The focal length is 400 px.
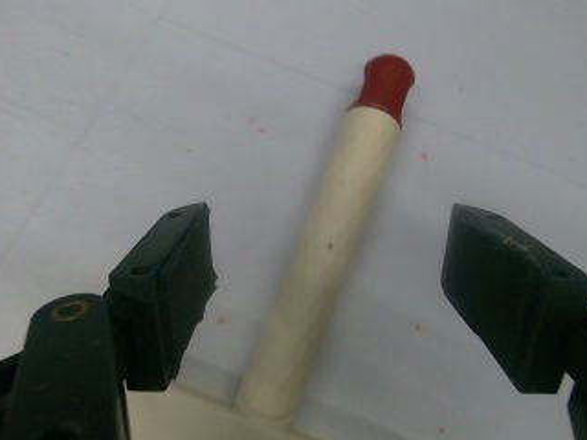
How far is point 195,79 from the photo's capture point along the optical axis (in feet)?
0.58

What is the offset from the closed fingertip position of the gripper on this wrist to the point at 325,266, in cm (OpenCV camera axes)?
(0.3, 1.1, 3.9)

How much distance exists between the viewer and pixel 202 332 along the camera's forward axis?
147 mm

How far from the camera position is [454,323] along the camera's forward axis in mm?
156

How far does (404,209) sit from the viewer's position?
0.17 meters

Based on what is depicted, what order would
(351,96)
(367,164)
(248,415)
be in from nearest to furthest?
1. (248,415)
2. (367,164)
3. (351,96)

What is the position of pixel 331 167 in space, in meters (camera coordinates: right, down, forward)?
(0.016, -0.022, 0.165)

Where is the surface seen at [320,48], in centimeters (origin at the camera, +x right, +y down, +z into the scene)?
(1.3, -8.1, 18.8)

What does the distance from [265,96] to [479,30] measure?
4.59 inches

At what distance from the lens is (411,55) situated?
0.19 meters

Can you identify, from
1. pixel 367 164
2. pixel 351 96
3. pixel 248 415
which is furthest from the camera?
pixel 351 96

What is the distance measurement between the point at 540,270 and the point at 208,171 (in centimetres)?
12.8

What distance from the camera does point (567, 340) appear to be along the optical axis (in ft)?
0.23

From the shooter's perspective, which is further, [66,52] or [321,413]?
[66,52]

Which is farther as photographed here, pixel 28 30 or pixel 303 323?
pixel 28 30

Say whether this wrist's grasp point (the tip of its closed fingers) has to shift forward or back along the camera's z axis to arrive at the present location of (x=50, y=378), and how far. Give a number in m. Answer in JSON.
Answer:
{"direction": "back", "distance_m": 0.058}

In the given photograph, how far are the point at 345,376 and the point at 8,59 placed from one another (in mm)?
195

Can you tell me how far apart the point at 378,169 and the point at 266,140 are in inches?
1.94

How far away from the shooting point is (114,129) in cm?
16.8

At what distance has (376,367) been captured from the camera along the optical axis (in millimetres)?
149

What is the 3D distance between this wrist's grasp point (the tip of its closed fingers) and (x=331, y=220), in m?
0.04

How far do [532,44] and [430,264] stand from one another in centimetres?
13.2

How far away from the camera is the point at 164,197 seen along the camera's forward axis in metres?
0.16

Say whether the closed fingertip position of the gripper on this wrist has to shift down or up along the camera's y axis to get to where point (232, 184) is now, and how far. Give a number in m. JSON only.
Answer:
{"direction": "up", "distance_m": 0.021}

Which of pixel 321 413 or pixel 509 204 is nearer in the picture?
pixel 321 413

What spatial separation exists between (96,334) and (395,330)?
11.8 centimetres

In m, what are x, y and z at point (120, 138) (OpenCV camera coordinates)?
(-0.073, -0.034, 0.167)
